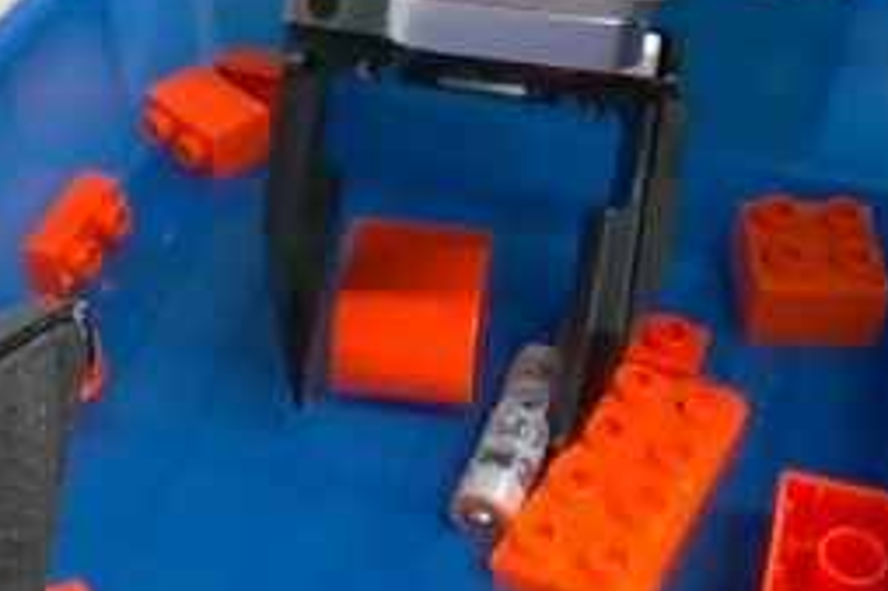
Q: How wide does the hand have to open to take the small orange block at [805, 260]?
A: About 3.2 centimetres
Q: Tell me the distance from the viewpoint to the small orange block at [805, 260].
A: About 30.0 centimetres
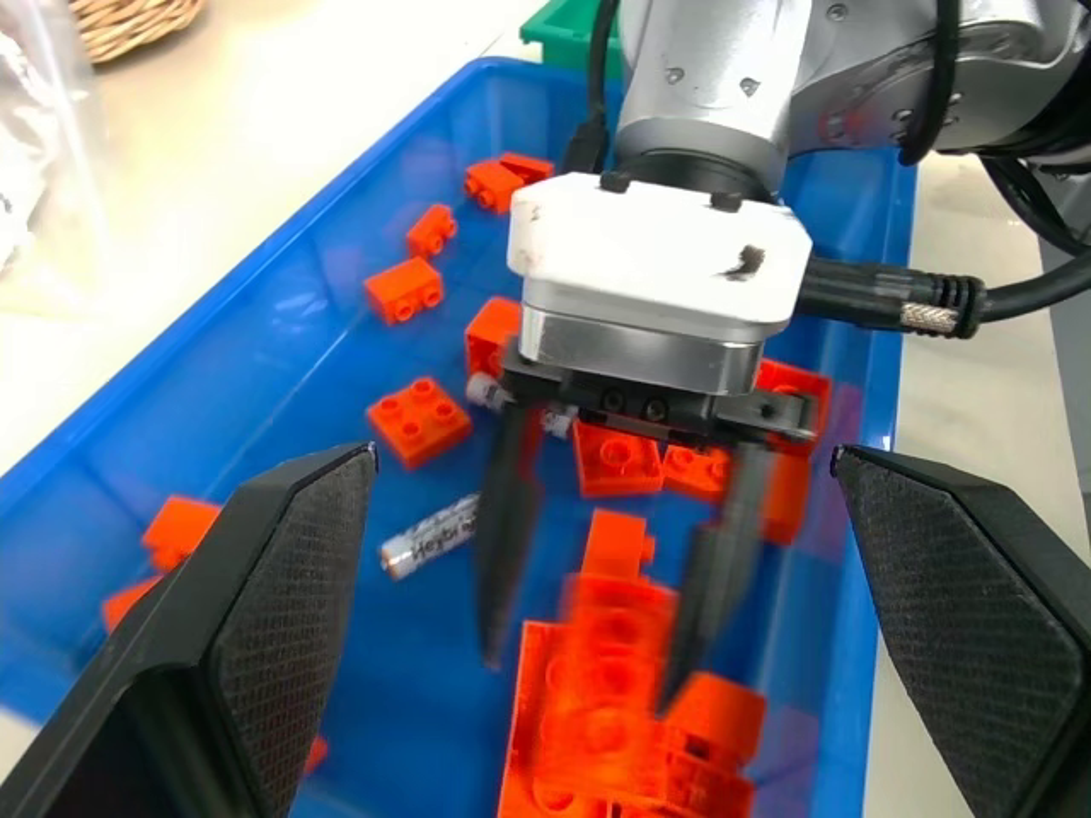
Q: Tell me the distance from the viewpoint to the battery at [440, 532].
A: About 23.1 centimetres
